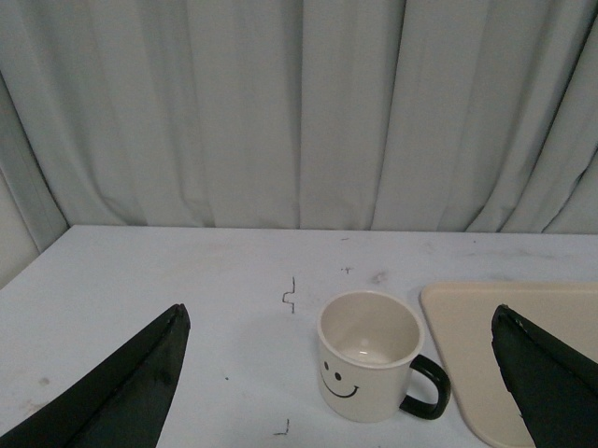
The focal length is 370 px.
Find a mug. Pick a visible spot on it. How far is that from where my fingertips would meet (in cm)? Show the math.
Where the fingertips would meet: pixel (331, 307), depth ≈ 10.2 cm
Mug: pixel (370, 333), depth ≈ 39.6 cm
Forward = object depth − fingertip depth = 39.6 − 10.2 = 29.4 cm
Right of the fingertips ≈ 6.7 cm
Down from the fingertips ≈ 9.0 cm
Total distance = √(forward² + right² + down²) = √(29.4² + 6.7² + 9.0²) = 31.5 cm
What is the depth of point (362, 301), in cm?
37.3
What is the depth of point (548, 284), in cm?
49.9
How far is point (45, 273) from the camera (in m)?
0.536
